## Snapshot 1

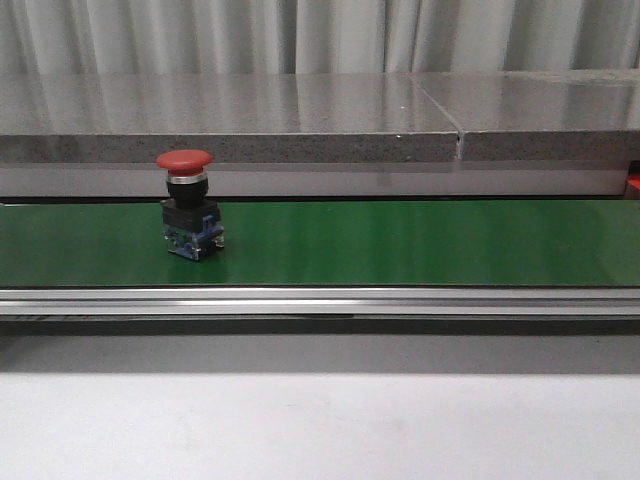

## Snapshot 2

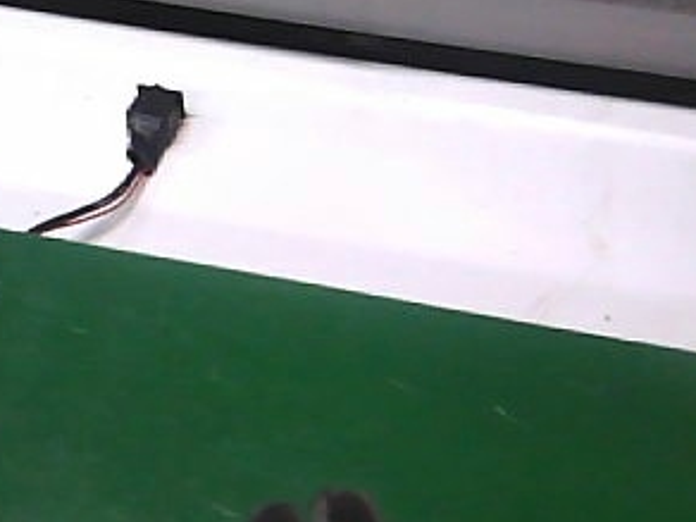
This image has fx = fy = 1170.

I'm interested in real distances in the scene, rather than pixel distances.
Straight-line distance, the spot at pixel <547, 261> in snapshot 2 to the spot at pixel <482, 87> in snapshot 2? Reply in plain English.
approx 9.7 cm
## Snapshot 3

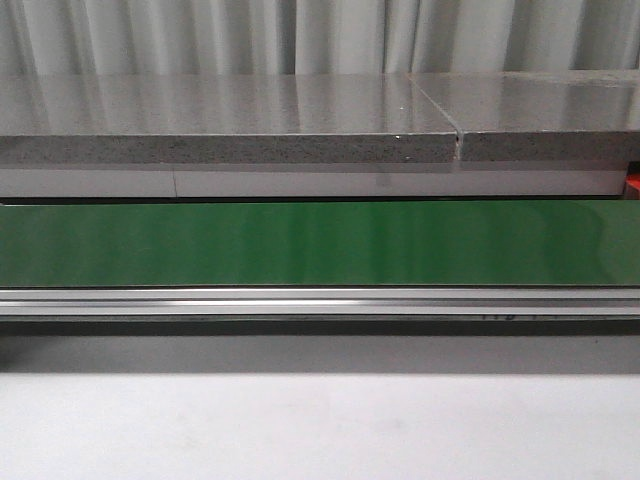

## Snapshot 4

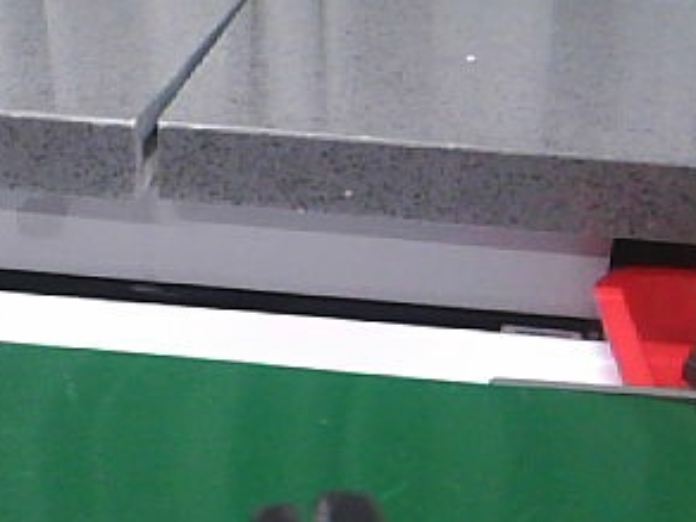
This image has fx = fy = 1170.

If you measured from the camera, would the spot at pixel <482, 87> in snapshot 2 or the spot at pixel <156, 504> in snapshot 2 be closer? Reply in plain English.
The spot at pixel <156, 504> in snapshot 2 sits closer.
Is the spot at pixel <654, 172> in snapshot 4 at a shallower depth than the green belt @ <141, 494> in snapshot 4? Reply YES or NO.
NO
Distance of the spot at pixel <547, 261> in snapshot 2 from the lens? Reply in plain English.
Close to 45.6 cm.
